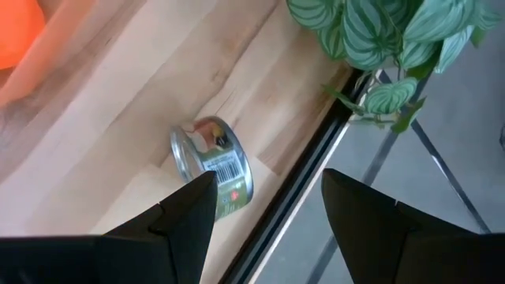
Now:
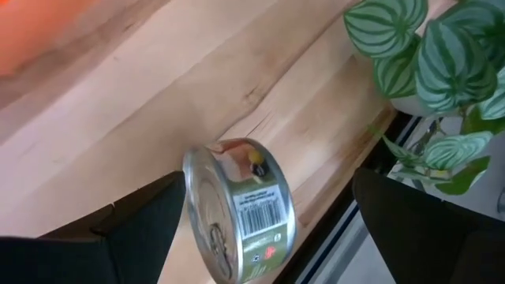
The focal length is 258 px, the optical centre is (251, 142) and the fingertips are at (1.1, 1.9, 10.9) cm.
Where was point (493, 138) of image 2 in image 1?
[420, 81]
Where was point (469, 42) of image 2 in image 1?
[380, 7]
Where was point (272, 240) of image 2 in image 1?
[234, 187]
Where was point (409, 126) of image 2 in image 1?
[361, 80]
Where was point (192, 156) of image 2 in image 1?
[176, 134]
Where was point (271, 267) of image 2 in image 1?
[240, 205]
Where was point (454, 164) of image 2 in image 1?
[396, 107]
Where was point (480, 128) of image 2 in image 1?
[406, 76]
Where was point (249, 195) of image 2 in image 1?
[214, 160]
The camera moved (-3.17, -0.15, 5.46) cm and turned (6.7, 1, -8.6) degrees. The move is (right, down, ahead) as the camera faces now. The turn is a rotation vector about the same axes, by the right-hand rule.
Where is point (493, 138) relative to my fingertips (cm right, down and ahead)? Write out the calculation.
In image 1: (420, 81)
Lens distortion: small
With the camera's turn undone = (420, 81) rotated by (-6.7, -1, 8.6) degrees = (416, 137)
Parallax in x = 416 - 493 = -77 px
Pixels from centre = 416 - 251 = 165 px
Depth = (focal length * move right - pixels from centre * move ahead) / parallax = (258 * (-3.17) - 165 * 5.46) / (-77) = (-817.86 - 900.9) / (-77) = -1718.76 / (-77) = 22.3 cm
Right of the camera ~ 21.3 cm
Down from the camera ~ -0.3 cm
From the fingertips = (right, down, depth) - fingertips = (21.3, -0.3, 22.3) - (1.1, 1.9, 10.9) = (20.2, -2.2, 11.4) cm
Would the fingertips close on that exact spot? no
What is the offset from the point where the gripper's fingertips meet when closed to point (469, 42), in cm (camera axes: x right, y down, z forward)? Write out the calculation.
In image 1: (380, 7)
Lens distortion: small
With the camera's turn undone = (380, 7) rotated by (-6.7, -1, 8.6) degrees = (384, 63)
Parallax in x = 384 - 469 = -85 px
Pixels from centre = 384 - 251 = 133 px
Depth = (focal length * move right - pixels from centre * move ahead) / parallax = (258 * (-3.17) - 133 * 5.46) / (-85) = (-817.86 - 726.18) / (-85) = -1544.04 / (-85) = 18.2 cm
Right of the camera ~ 15.7 cm
Down from the camera ~ -7.1 cm
From the fingertips = (right, down, depth) - fingertips = (15.7, -7.1, 18.2) - (1.1, 1.9, 10.9) = (14.6, -9.0, 7.3) cm
Would the fingertips close on that exact spot? no
